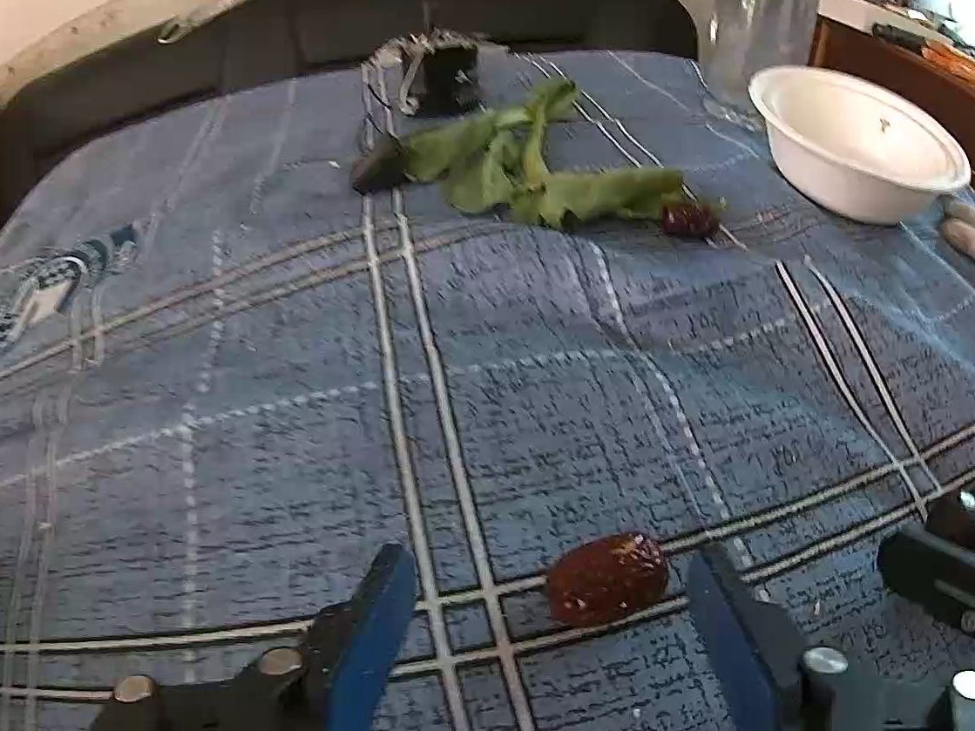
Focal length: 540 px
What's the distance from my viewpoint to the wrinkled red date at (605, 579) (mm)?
118 mm.
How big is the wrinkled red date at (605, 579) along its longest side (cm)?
2.9 cm.
